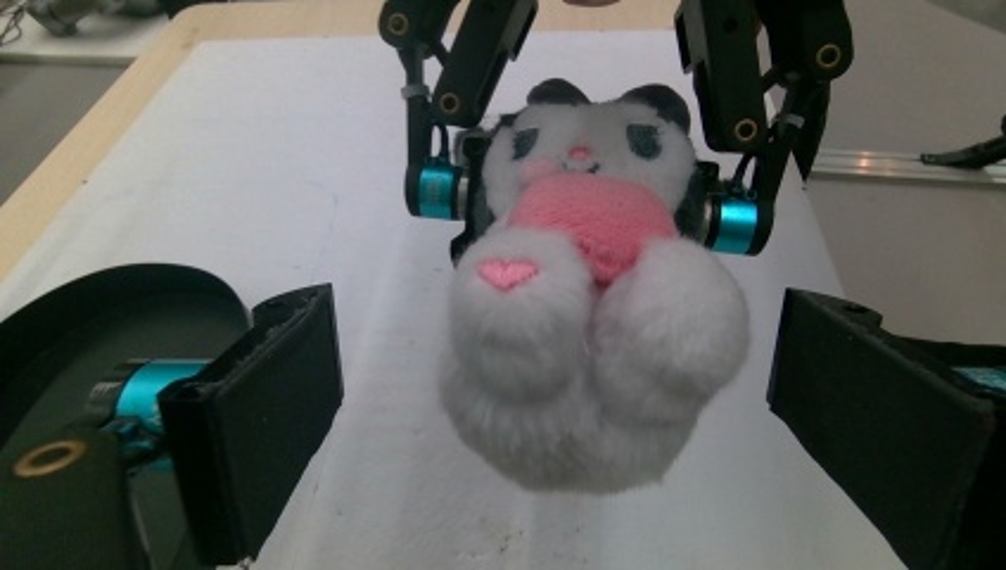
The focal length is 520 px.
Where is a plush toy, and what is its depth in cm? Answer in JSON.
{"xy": [599, 309], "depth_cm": 7.6}
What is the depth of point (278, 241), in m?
0.33
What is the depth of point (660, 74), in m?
0.40
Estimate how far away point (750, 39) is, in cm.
11.4
